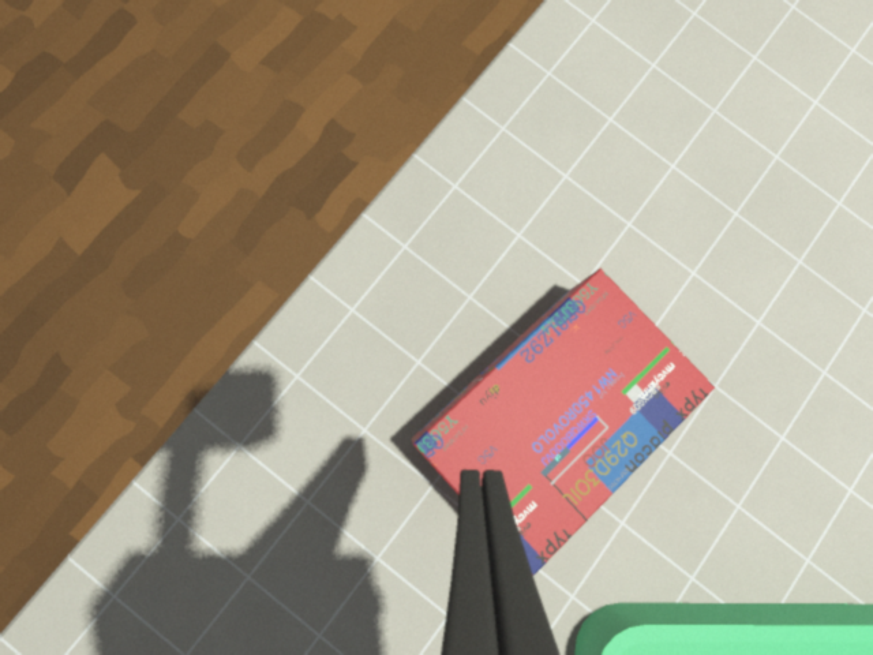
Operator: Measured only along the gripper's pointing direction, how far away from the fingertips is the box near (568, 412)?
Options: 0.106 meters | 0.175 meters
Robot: 0.106 meters
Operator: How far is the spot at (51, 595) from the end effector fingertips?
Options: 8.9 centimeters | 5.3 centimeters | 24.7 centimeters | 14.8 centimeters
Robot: 24.7 centimeters
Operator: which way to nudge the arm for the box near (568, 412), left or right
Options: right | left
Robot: right
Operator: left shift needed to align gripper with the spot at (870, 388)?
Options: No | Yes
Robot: No
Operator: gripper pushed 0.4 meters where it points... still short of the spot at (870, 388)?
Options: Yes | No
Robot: No
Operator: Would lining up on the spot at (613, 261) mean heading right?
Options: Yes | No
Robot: Yes
